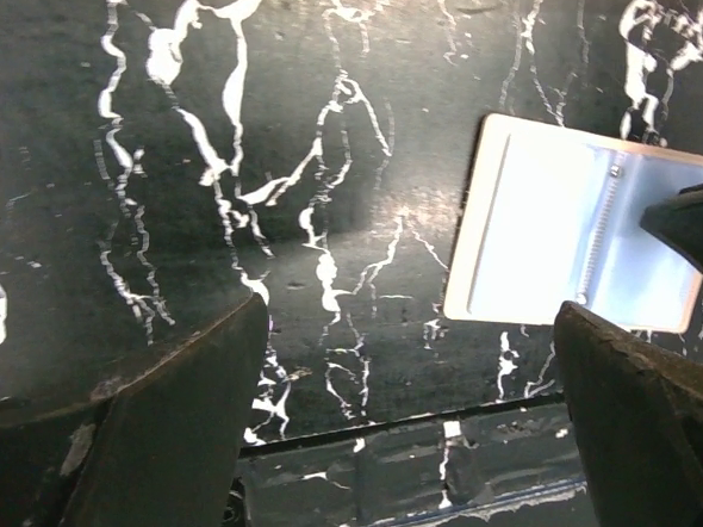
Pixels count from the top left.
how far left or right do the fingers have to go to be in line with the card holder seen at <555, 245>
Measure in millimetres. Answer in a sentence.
The horizontal offset in the image from the tool tip to the card holder seen at <555, 245> is 77 mm to the right.
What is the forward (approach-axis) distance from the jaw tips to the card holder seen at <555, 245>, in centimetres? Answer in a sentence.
Projected onto the approach axis, the distance from the fingertips to the card holder seen at <555, 245> comes to 9.4 cm.
